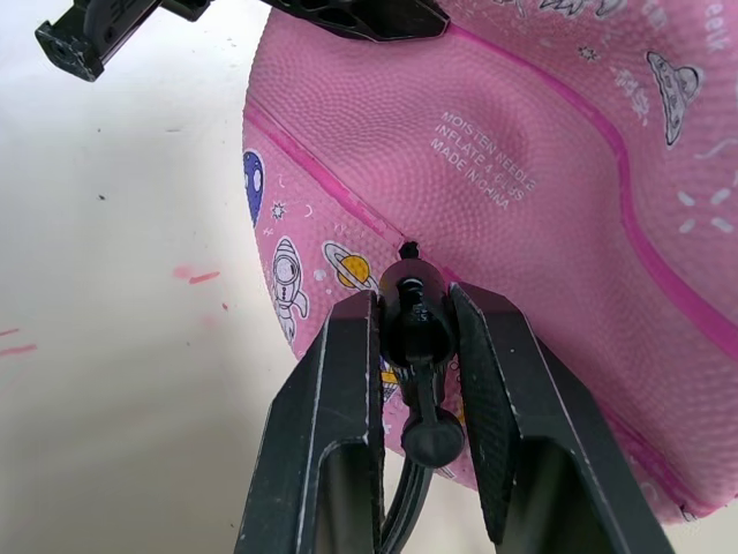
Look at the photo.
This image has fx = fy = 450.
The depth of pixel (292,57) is 144 millimeters.
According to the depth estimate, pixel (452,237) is 117 millimeters from the camera.
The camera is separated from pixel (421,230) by 119 millimeters.
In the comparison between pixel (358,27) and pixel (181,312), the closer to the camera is pixel (358,27).
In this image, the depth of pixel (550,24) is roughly 91 millimeters.
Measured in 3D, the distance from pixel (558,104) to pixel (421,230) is 43 millimeters.
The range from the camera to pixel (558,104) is 102 millimeters.
